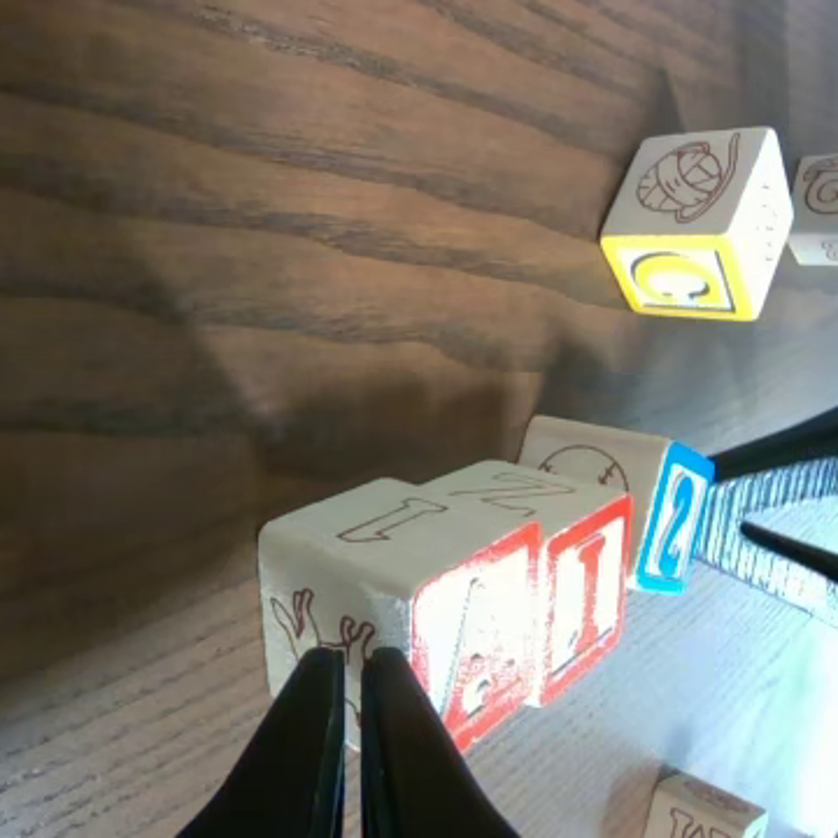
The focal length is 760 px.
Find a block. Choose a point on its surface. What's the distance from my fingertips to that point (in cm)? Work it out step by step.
Where the fingertips would meet: at (341, 687), depth: about 9.5 cm
Block: at (697, 224), depth: about 15.6 cm
Forward = object depth - fingertip depth = 15.6 - 9.5 = 6.1 cm
Right of the fingertips: about 7.3 cm
Down from the fingertips: about -7.4 cm
Total distance = sqrt(forward^2 + right^2 + down^2) = sqrt(6.1^2 + 7.3^2 + (-7.4)^2) = 12.1 cm
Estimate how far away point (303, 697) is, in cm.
7.8
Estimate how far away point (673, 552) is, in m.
0.156
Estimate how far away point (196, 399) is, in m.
0.102
